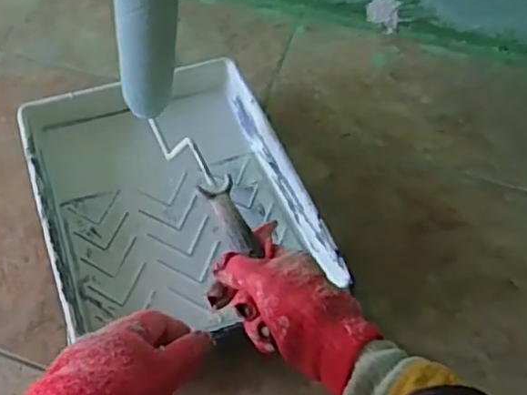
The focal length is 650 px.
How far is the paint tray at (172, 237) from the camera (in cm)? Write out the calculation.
Edge pixels: (45, 243), (303, 182)
True size ≈ 30.4 cm
Size in the image = √((303 − 45)² + (243 − 182)²) = 265 px
Depth = focal length × true size ÷ size in the image = 650 × 30.4 ÷ 265 = 74.6 cm
